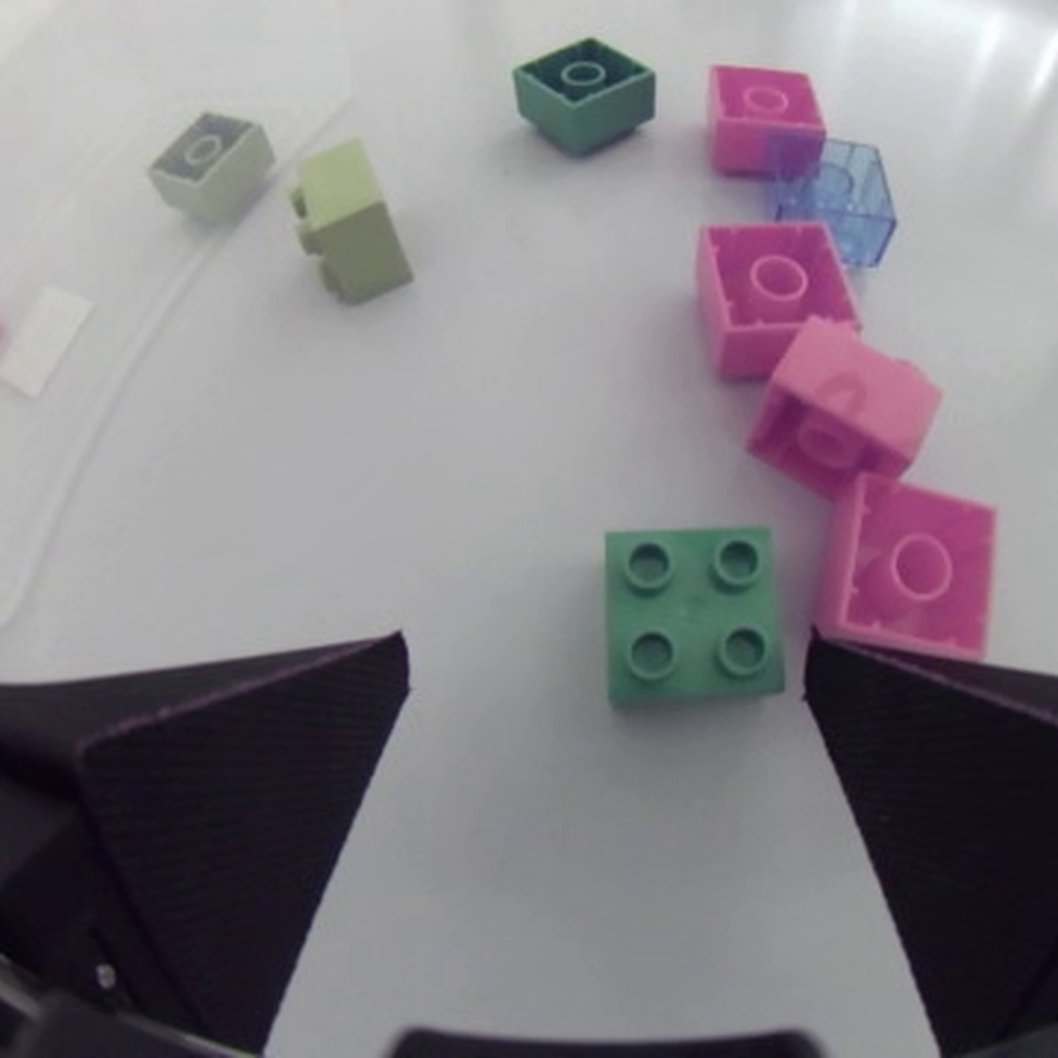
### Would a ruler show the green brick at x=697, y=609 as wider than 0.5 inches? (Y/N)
Y

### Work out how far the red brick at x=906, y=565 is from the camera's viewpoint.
About 4.8 inches

